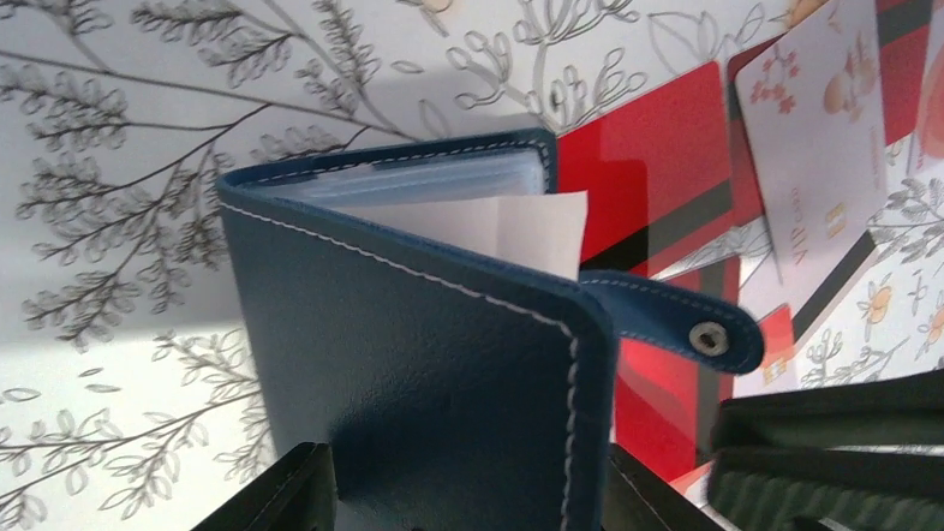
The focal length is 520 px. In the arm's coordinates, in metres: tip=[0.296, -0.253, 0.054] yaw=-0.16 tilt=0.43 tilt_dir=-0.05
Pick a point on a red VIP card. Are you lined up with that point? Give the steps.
Red VIP card: at (646, 156)
Spot straight below the gripper: (389, 355)
Error right in the image ≈ 0.077 m
Error up in the image ≈ 0.044 m
Image right, in the arm's axes = (cos(yaw), sin(yaw)) = (cos(-0.16), sin(-0.16)) = (0.987, -0.159)
Image up, in the arm's axes = (-sin(yaw), cos(yaw)) = (0.159, 0.987)
Move = error right · image right + error up · image up = 0.077 · (0.987, -0.159) + 0.044 · (0.159, 0.987) = (0.083, 0.031) m
Target = tip + move = (0.296, -0.253) + (0.083, 0.031) = (0.379, -0.222) m
Distance to move = √(0.083² + 0.031²) = 0.089 m
Lined up (within 0.02 m)? 0.089 ≥ 0.02, so no
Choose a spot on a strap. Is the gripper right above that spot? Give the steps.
Strap: at (668, 316)
Spot straight below the gripper: (389, 355)
Error right in the image ≈ 0.058 m
Error up in the image ≈ 0.013 m
Image right, in the arm's axes = (cos(yaw), sin(yaw)) = (cos(-0.16), sin(-0.16)) = (0.987, -0.159)
Image up, in the arm's axes = (-sin(yaw), cos(yaw)) = (0.159, 0.987)
Move = error right · image right + error up · image up = 0.058 · (0.987, -0.159) + 0.013 · (0.159, 0.987) = (0.059, 0.004) m
Target = tip + move = (0.296, -0.253) + (0.059, 0.004) = (0.355, -0.249) m
Distance to move = √(0.059² + 0.004²) = 0.059 m
Lined up (within 0.02 m)? 0.059 ≥ 0.02, so no
